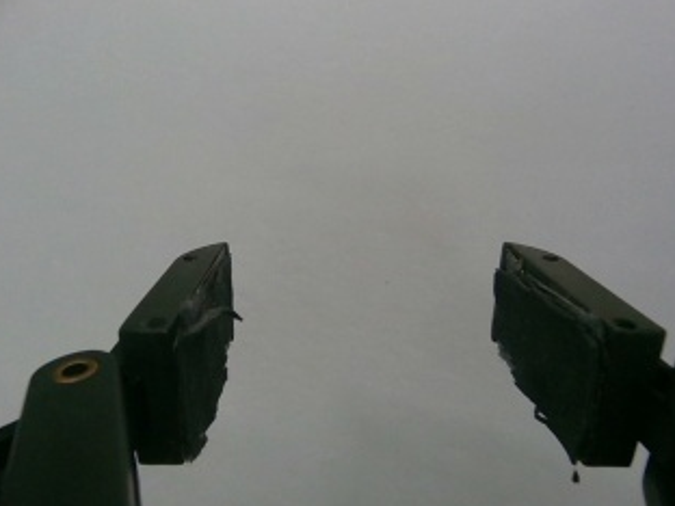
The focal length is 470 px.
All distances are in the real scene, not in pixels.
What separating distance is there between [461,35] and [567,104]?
73 mm

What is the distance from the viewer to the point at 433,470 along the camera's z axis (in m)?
0.151

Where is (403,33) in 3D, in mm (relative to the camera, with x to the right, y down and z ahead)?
(38, -126, 268)

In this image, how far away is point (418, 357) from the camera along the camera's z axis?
171 millimetres

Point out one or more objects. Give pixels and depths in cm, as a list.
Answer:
- plain white board [332,132]: 23.4 cm

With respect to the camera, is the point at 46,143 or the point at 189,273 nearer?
the point at 189,273

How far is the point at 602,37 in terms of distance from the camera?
0.819 feet

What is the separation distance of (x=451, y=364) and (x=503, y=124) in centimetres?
12.2

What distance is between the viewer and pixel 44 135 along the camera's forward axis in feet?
0.841

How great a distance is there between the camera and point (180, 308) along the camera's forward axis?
2.90 inches

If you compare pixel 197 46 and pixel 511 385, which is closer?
pixel 511 385

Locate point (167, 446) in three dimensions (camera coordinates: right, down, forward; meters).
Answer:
(-0.026, 0.030, 0.071)

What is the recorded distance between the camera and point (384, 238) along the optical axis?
0.198m

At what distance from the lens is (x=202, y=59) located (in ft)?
0.908

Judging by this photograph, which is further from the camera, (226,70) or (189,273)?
(226,70)

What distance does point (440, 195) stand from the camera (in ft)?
0.681

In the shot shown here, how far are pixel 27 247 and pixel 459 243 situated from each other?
0.197 meters

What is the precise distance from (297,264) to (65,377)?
0.132m
